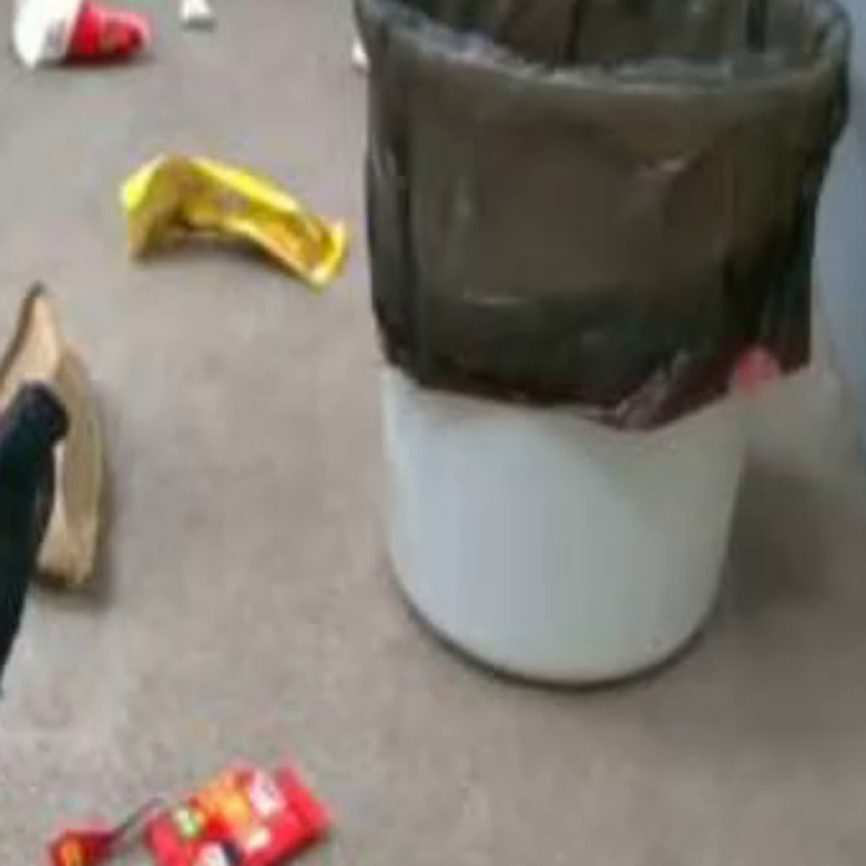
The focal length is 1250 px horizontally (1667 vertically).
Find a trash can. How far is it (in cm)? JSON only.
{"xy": [599, 108], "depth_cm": 51.7}
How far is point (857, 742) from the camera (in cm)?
64.4
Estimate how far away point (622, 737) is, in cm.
63.3
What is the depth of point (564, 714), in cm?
64.3
